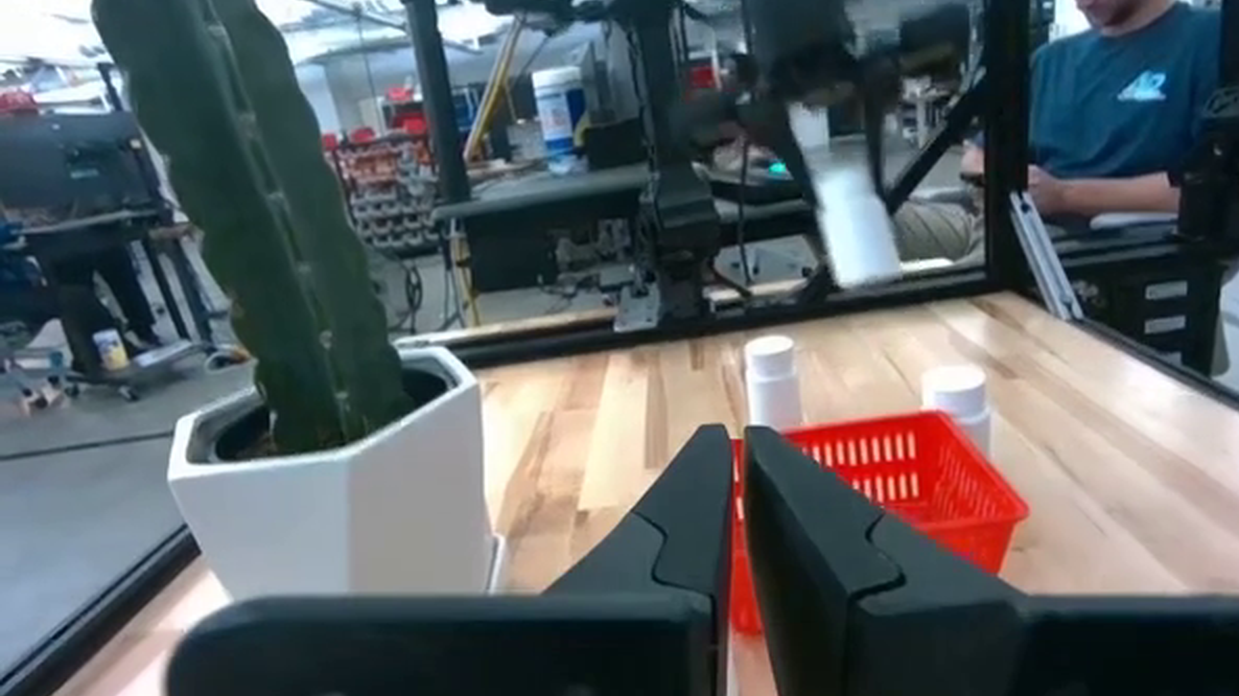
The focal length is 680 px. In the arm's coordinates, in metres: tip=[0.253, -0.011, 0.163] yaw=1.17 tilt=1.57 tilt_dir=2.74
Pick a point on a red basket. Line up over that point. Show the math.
Red basket: pixel (907, 458)
Where the gripper would land: below the picture
Error right in the picture: about 0.109 m
Error up in the picture: about 0.268 m
Picture right, in the arm's axes = (cos(yaw), sin(yaw)) = (cos(1.17), sin(1.17)) = (0.390, 0.921)
Picture up, in the arm's axes = (-sin(yaw), cos(yaw)) = (-0.921, 0.390)
Move = error right * picture right + error up * picture up = 0.109 * (0.390, 0.921) + 0.268 * (-0.921, 0.390) = (-0.204, 0.205) m
Target = tip + move = (0.253, -0.011) + (-0.204, 0.205) = (0.049, 0.194) m
Distance to move = sqrt((-0.204)^2 + 0.205^2) = 0.289 m
Lined up already (within 0.02 m)? 0.289 >= 0.02, so no
